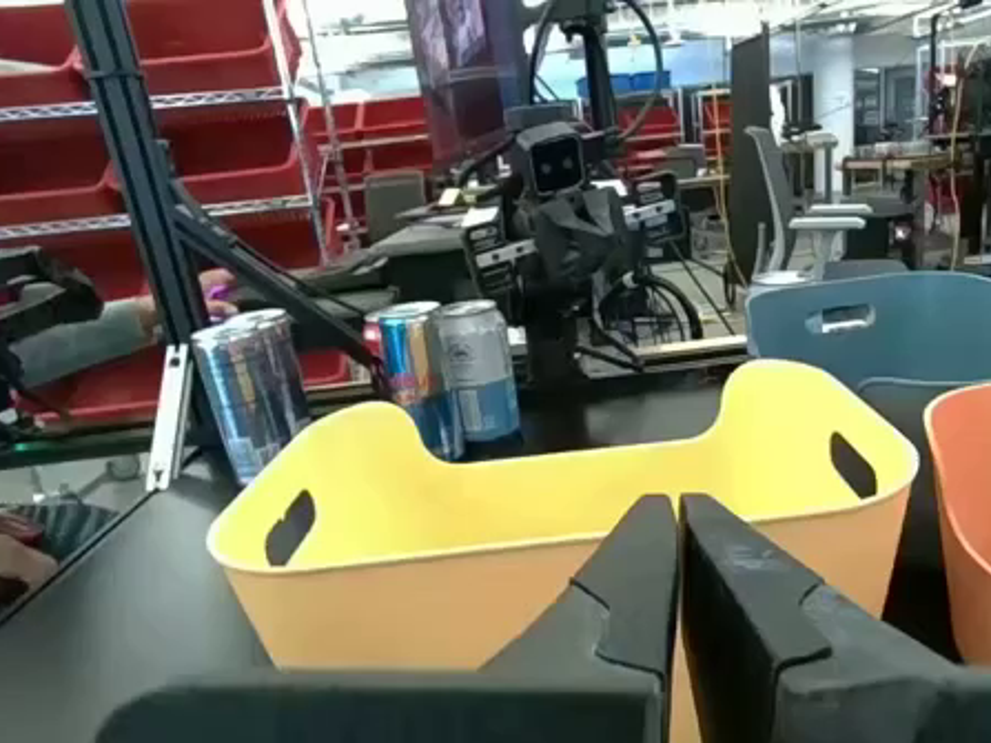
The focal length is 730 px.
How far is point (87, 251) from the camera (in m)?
2.28
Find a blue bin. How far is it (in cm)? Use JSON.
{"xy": [918, 333], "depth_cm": 60.5}
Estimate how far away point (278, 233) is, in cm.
242.5
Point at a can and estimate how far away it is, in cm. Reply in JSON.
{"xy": [471, 320], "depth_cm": 61.7}
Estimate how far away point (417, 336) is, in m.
0.58
